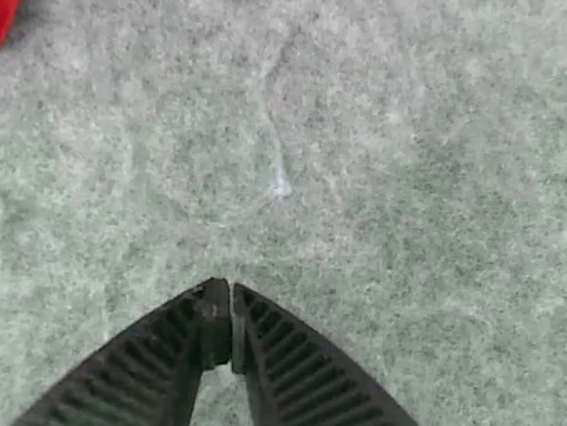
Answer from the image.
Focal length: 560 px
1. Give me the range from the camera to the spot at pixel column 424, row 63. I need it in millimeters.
152 millimeters or so.
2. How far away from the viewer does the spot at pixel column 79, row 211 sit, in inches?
It's 5.2 inches away.
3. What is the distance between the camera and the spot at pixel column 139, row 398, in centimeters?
That's 9.0 centimeters.
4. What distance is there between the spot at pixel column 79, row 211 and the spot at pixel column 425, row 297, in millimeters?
About 90 millimeters.
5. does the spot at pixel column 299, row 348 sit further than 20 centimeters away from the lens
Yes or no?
no
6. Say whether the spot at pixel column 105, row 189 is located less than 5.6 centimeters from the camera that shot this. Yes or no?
no
